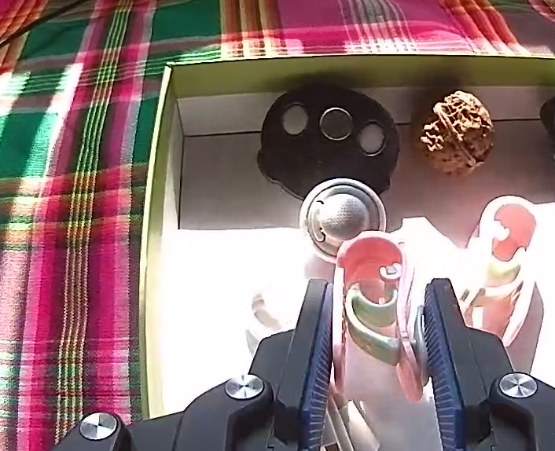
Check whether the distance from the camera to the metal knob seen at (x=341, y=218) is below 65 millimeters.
no

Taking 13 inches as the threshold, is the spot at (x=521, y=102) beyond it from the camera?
no

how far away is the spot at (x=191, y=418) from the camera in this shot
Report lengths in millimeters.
77 millimeters

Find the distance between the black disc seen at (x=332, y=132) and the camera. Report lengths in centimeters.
15.3 centimeters

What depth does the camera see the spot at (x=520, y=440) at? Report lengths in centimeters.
6.7 centimeters

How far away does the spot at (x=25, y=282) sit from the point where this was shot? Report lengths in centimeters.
15.3 centimeters

